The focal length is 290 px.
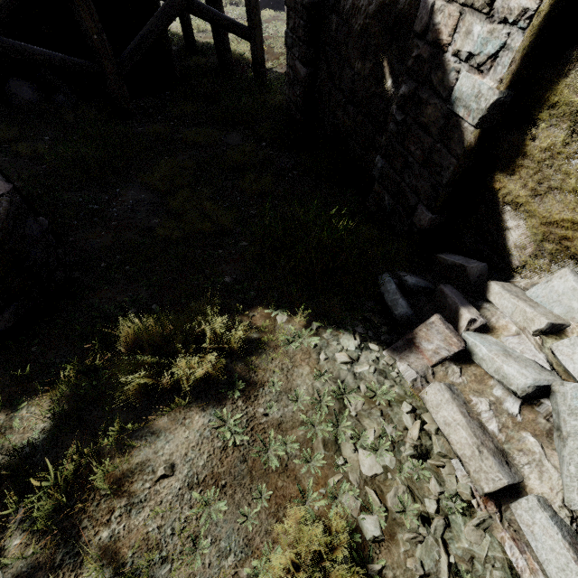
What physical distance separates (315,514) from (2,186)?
3.81m

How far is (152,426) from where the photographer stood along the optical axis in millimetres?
2178

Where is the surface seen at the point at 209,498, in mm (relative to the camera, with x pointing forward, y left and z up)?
(1851, 512, -1339)

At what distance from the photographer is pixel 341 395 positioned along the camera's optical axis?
239 centimetres

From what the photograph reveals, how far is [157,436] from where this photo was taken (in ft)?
6.98

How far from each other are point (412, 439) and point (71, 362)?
2895 mm

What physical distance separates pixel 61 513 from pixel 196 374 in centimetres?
114

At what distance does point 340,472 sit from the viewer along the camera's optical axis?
2.00m

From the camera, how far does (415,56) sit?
3119mm

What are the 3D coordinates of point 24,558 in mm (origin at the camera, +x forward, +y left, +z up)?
(1603, 1465, -1495)

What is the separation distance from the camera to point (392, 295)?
9.98 feet

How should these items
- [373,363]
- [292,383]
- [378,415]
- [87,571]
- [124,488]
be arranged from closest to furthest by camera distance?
1. [87,571]
2. [124,488]
3. [378,415]
4. [292,383]
5. [373,363]

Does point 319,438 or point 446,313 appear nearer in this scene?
point 319,438

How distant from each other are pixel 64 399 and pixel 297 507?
196 cm

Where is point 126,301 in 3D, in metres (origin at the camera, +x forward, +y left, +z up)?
(3.17, 1.78, -0.13)

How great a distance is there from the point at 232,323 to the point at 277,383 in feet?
2.73

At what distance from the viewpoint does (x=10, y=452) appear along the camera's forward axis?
1915 mm

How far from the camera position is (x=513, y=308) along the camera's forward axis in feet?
8.36

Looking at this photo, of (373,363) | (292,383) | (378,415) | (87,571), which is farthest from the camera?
(373,363)

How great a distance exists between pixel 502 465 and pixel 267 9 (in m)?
21.9

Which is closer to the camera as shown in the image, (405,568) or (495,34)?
(405,568)

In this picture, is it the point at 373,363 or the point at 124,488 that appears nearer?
the point at 124,488

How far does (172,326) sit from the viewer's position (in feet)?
9.03
